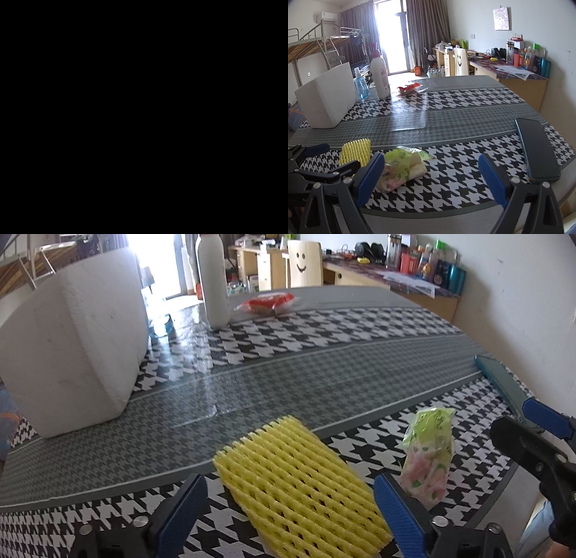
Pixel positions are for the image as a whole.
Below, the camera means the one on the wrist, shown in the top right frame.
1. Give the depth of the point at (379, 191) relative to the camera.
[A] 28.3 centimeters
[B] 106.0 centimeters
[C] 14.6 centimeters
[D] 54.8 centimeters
C
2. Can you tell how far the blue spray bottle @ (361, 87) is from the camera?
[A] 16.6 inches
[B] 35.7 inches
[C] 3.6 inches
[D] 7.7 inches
A
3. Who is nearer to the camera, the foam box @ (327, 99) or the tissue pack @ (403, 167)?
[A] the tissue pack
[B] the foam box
A
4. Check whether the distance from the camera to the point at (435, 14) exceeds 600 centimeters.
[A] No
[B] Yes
A
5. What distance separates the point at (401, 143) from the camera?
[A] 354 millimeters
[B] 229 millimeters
B
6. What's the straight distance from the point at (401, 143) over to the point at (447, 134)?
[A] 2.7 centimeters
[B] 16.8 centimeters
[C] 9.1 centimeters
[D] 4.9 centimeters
C
